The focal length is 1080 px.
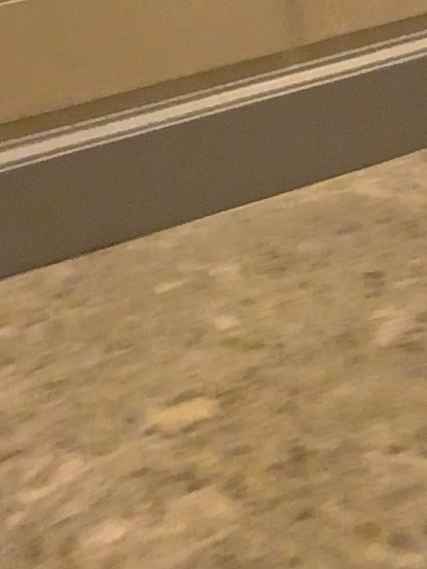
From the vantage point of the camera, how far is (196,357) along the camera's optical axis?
2.12 meters

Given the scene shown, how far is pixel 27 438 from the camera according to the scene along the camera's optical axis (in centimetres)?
195

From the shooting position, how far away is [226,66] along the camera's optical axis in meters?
2.74

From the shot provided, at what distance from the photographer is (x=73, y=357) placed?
220 cm

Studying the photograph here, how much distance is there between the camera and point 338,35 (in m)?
2.83

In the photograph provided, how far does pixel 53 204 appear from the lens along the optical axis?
265 cm

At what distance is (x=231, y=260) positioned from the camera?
2497mm

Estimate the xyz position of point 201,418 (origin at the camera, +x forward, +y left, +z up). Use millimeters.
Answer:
(1921, 22, -238)

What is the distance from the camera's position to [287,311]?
87.6 inches

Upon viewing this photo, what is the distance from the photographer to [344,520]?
1.61 metres

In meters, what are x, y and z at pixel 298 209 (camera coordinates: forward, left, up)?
(2.71, -0.21, 0.19)
